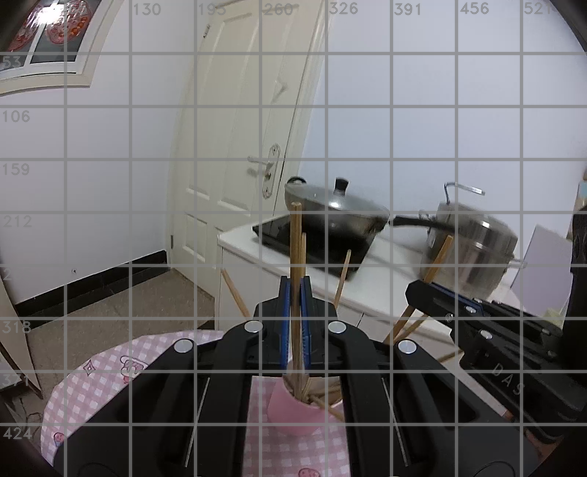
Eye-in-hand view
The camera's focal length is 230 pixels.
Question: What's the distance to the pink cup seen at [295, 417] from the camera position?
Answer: 177 millimeters.

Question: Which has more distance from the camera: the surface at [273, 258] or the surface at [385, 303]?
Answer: The surface at [273, 258] is more distant.

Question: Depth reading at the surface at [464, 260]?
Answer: That's 435 millimeters.

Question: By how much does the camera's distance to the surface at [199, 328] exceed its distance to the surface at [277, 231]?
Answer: The surface at [199, 328] is 549 millimeters farther back.

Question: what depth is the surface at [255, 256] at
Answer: Roughly 520 millimeters.

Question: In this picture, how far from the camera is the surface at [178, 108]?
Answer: Somewhere near 1247 millimeters.

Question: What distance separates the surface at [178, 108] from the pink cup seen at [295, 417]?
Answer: Estimated: 1671 millimeters.

